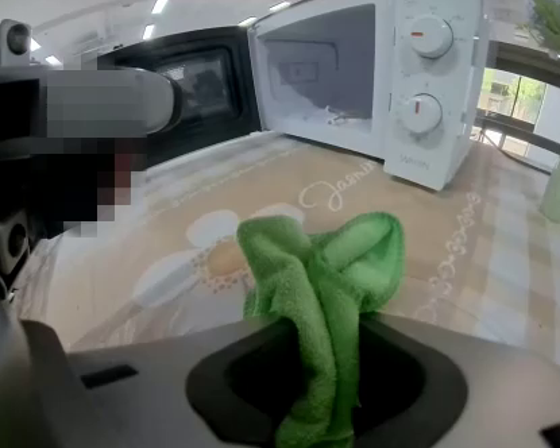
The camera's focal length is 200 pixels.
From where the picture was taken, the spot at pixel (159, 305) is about 161 millimetres away.
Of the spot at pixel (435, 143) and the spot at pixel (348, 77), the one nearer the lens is the spot at pixel (435, 143).
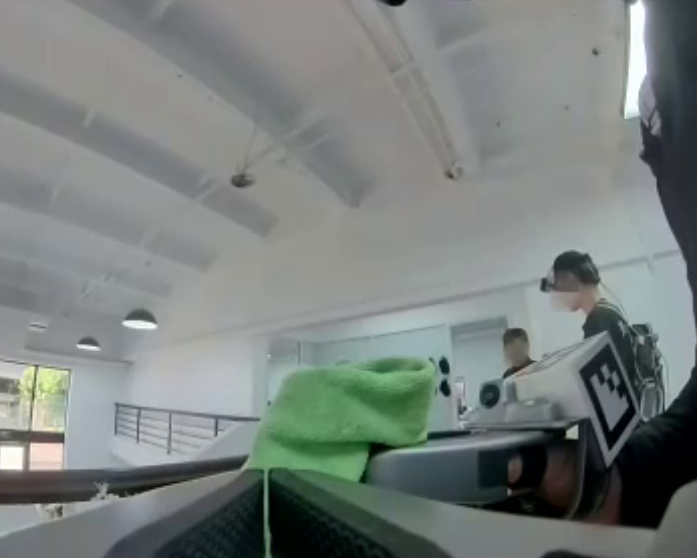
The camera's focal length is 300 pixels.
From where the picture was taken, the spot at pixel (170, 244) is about 4067 millimetres away.
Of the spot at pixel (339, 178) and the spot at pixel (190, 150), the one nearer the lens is the spot at pixel (190, 150).
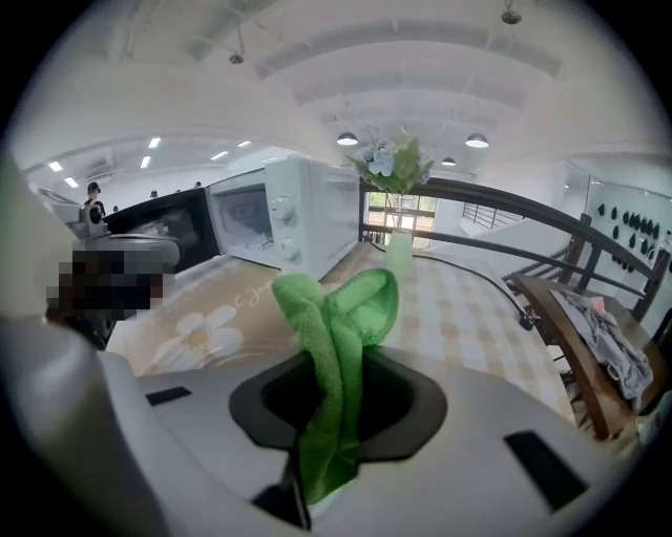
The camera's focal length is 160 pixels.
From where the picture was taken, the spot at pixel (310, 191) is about 256 millimetres away.
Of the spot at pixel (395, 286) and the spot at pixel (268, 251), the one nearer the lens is the spot at pixel (395, 286).
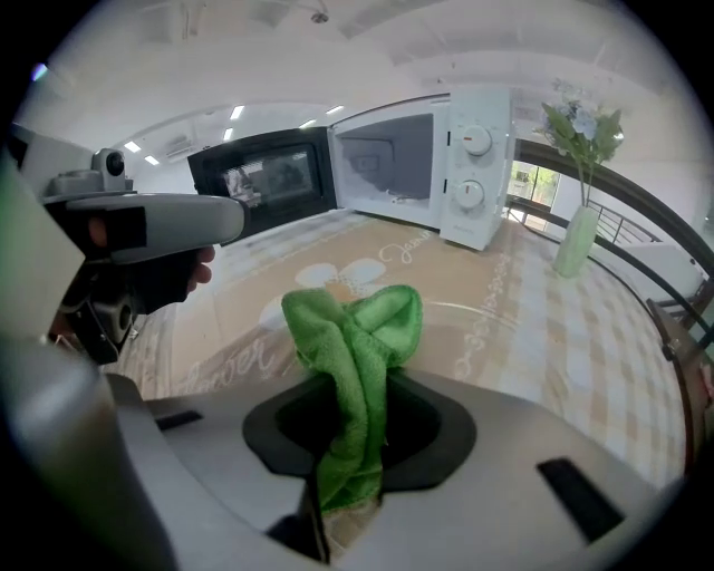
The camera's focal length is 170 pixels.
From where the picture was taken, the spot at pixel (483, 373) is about 125 millimetres away.
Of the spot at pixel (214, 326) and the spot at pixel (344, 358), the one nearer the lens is the spot at pixel (344, 358).
